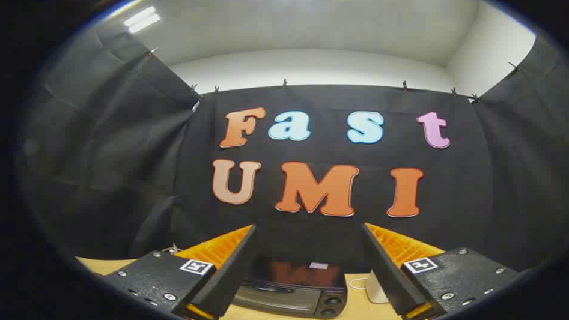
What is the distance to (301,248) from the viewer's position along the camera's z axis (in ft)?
2.646

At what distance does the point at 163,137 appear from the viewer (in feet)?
3.521

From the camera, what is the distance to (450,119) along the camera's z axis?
806 mm

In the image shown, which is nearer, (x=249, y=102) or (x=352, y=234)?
(x=352, y=234)

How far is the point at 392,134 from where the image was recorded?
0.879 m

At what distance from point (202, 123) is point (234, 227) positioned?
0.781 m

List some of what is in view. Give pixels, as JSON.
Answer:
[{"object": "dark toaster oven", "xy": [295, 290]}]

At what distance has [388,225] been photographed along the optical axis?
0.743 m

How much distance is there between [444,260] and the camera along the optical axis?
0.186 ft

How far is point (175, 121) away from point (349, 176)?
1173 mm

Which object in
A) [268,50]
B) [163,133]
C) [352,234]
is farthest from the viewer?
[268,50]

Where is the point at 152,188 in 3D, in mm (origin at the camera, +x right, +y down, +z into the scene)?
(-840, 205, 986)

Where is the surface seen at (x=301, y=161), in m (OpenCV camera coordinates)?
(0.082, 0.010, 0.947)

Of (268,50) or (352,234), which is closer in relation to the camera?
(352,234)

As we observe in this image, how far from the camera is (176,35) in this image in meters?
1.649

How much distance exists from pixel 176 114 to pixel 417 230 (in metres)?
1.645

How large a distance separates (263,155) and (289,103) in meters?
0.381

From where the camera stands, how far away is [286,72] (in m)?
1.833
